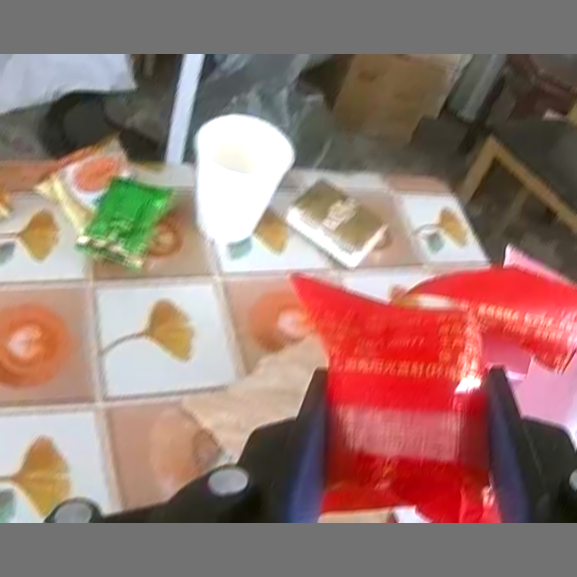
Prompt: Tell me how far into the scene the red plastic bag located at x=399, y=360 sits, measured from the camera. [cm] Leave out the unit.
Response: 11

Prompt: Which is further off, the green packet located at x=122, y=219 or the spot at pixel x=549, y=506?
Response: green packet located at x=122, y=219

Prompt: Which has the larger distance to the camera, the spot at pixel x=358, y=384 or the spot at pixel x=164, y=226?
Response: spot at pixel x=164, y=226

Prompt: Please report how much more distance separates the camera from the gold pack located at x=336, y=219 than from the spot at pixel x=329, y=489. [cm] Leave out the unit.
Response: 33

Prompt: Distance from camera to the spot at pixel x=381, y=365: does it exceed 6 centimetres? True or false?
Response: True

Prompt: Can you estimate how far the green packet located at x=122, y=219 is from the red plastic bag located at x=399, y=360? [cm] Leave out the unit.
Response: 31

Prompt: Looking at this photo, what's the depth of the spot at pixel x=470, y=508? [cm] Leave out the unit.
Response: 10

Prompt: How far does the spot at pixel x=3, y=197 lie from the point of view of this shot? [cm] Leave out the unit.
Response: 38

